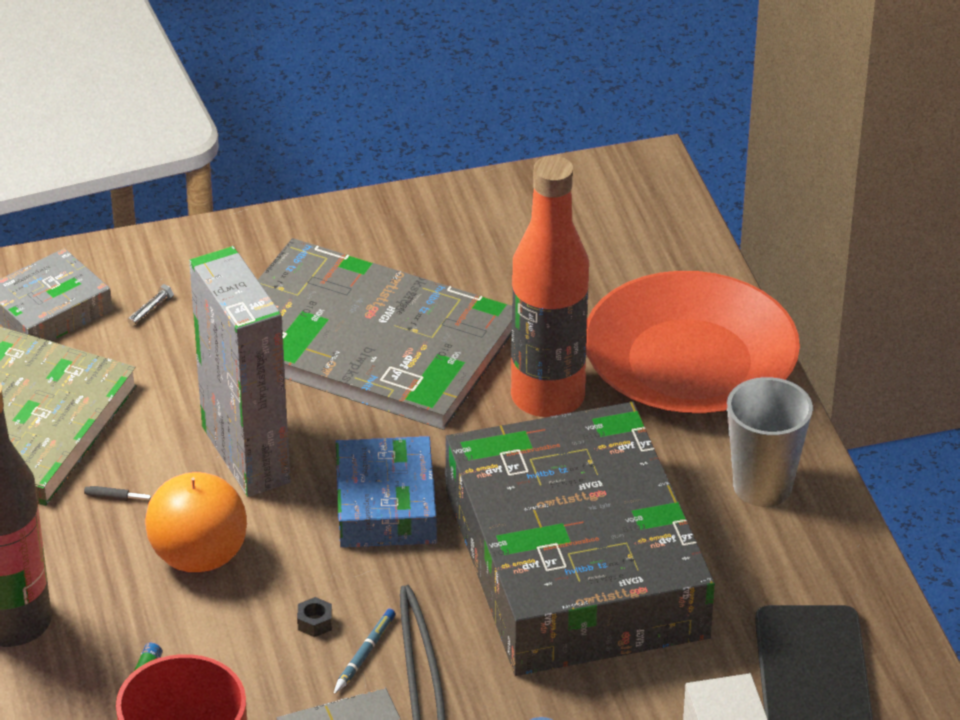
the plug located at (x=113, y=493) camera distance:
2.44 metres
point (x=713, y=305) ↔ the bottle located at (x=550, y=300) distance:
0.22 metres
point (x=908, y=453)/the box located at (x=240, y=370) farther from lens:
point (x=908, y=453)
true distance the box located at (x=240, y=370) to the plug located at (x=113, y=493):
0.16 metres
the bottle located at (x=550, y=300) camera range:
2.44 metres
